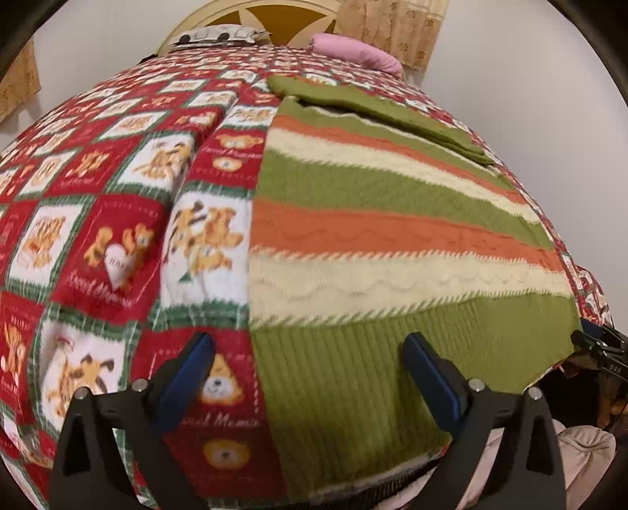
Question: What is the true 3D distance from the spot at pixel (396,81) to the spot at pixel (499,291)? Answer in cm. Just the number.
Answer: 113.0

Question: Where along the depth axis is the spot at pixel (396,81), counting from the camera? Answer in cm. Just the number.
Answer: 80.3

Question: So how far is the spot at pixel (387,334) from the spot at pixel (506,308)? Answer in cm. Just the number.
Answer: 11.1

